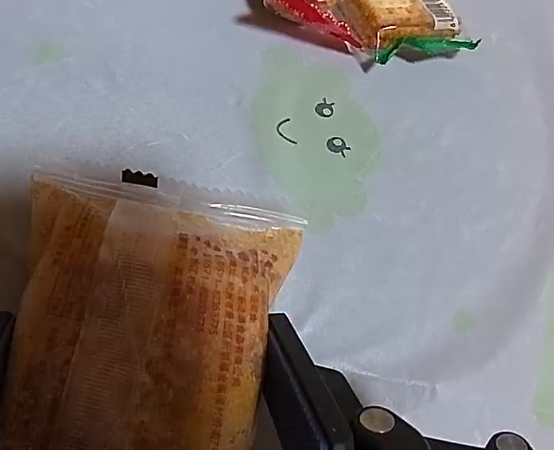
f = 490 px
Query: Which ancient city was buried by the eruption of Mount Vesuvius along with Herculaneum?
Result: Pompeii
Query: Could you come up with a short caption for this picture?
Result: Gripping a snack over a smiling cloth
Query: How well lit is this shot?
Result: It's fairly dim, with soft shadows, though the main things are still easy to make out.
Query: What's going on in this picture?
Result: A black gripper holds a clear packet of golden-brown food above a pale surface printed with a green smiley face, with another wrapped item lying at the top.
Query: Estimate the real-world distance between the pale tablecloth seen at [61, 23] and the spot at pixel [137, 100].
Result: ~1.9 inches
